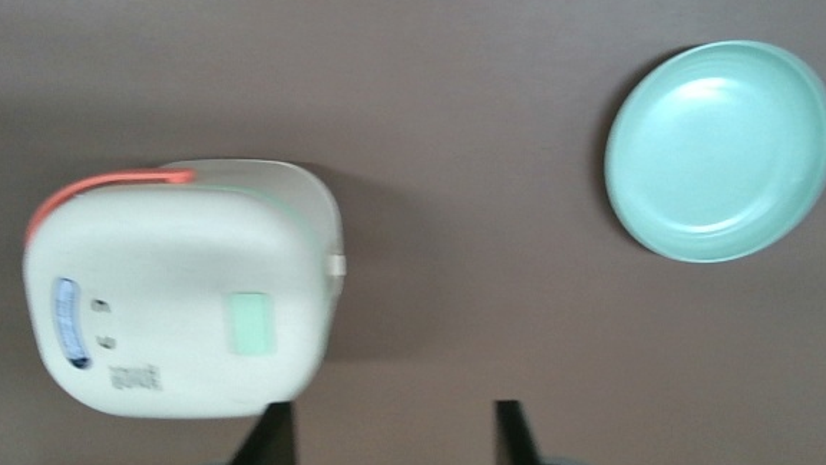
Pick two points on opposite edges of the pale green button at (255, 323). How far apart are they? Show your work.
Actual span ≈ 2.6 cm
Edges: (230, 325), (272, 322)
Apparent span = √((272 - 230)² + (325 - 322)²) = 42 px
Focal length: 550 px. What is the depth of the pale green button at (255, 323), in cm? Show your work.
Depth = focal length · actual span / apparent span = 550 · 2.6 / 42 = 34.0 cm
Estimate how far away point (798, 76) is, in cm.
47.3
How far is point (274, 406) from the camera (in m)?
0.145
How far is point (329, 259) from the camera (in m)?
0.424
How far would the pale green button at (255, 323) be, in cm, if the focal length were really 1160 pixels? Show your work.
Depth = focal length · actual span / apparent span = 1160 · 2.6 / 42 = 71.8 cm
